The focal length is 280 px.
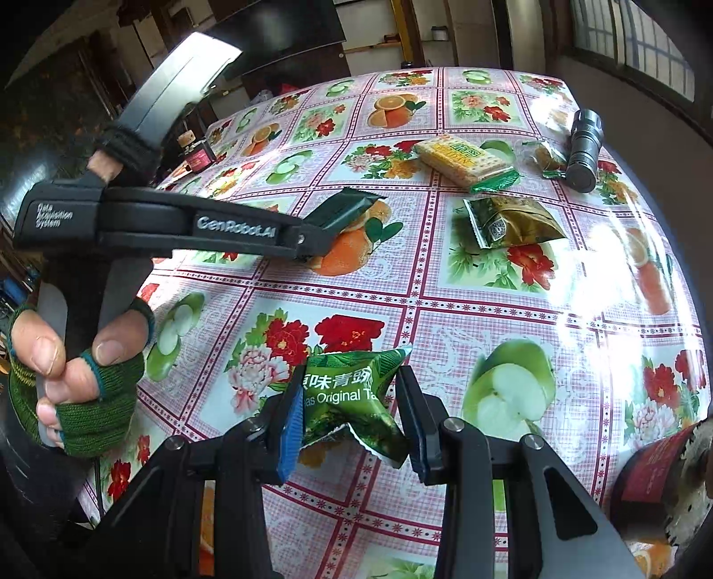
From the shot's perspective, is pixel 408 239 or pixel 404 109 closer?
pixel 408 239

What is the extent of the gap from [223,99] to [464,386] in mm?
3184

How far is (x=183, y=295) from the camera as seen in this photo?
0.219 m

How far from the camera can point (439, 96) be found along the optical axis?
0.952 ft

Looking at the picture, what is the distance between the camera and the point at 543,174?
0.647ft

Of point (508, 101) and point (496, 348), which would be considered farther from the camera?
point (508, 101)

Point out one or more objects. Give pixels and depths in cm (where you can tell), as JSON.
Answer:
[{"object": "small wrapped snack", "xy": [541, 156], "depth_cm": 19.9}, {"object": "green fingerless glove", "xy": [98, 405]}]

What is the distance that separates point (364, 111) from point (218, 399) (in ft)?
1.286

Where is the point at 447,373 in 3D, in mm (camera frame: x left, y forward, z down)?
(-47, 129, 36)

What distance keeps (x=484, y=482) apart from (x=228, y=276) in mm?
225

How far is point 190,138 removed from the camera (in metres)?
0.382

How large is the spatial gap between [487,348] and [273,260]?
16.8 centimetres

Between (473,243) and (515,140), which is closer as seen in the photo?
(473,243)

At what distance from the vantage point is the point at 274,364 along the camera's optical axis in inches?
6.19

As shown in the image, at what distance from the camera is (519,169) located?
0.212m

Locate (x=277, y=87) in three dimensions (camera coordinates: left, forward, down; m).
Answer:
(0.693, 1.877, -1.961)

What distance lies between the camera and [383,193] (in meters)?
0.231

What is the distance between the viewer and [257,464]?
0.200 ft
